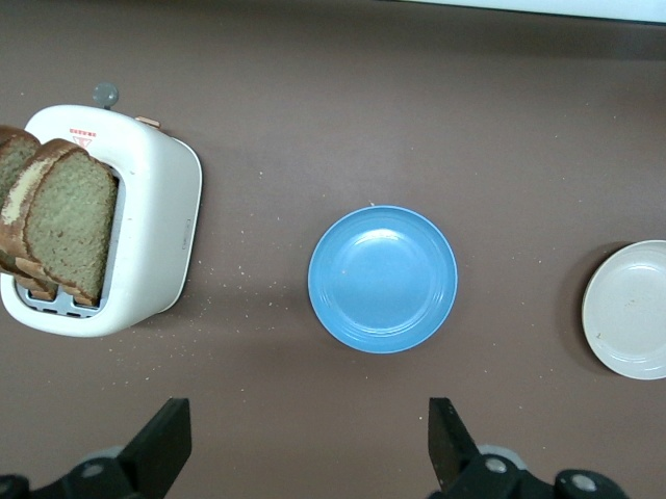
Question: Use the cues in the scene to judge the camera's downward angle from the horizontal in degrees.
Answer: approximately 86°

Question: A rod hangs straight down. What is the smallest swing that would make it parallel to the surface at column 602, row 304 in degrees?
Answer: approximately 82°

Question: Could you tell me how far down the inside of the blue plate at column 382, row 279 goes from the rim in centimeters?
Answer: approximately 1.5 cm

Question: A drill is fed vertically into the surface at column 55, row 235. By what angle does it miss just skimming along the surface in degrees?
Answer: approximately 1°

